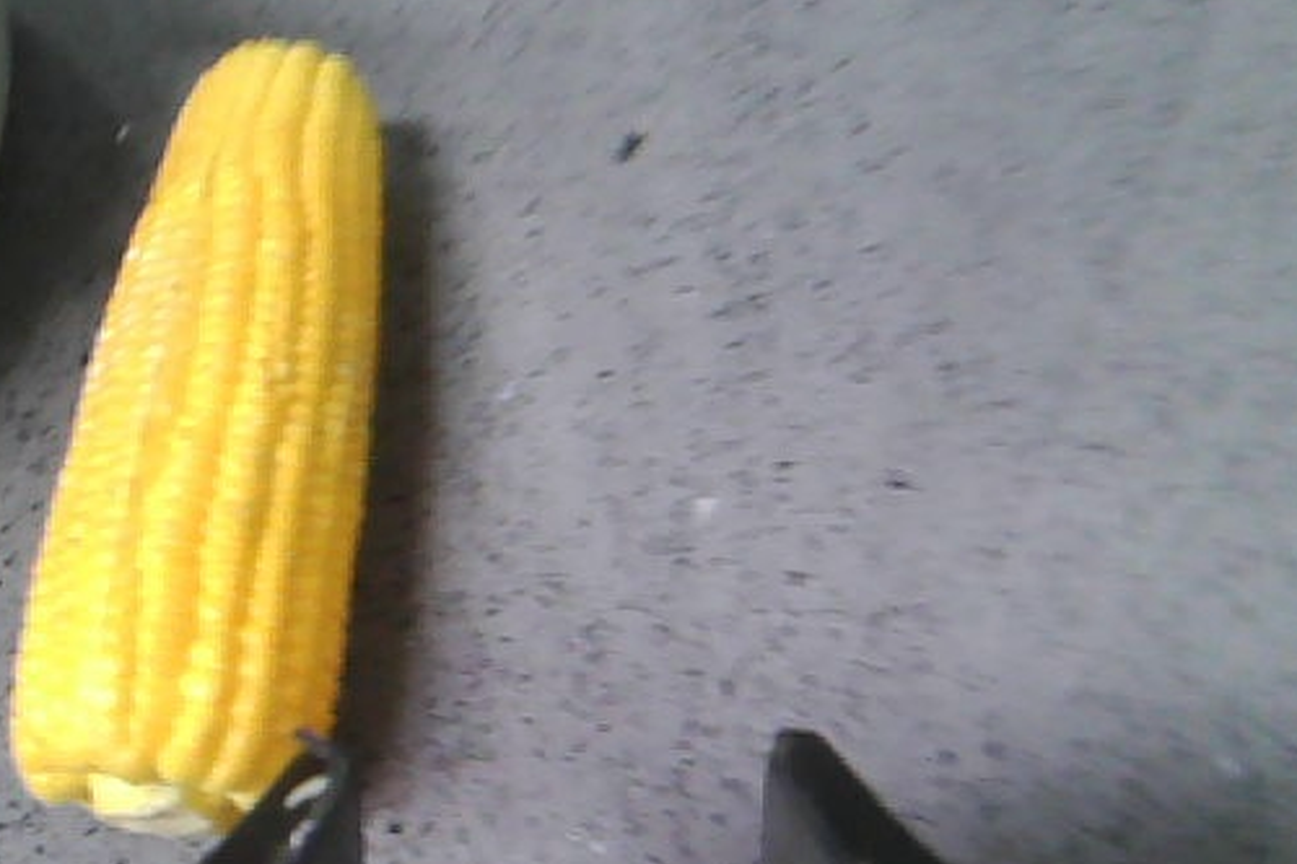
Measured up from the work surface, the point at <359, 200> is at 1.1 in.
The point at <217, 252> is 1.8 in above the work surface.
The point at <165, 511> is 1.8 in above the work surface.
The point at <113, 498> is 1.9 in above the work surface.
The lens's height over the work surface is 8.6 in.
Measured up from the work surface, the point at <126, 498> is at 1.9 in.
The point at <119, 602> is 1.9 in above the work surface.
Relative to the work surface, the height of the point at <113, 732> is 1.8 in.
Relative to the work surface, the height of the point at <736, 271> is 0.0 in.
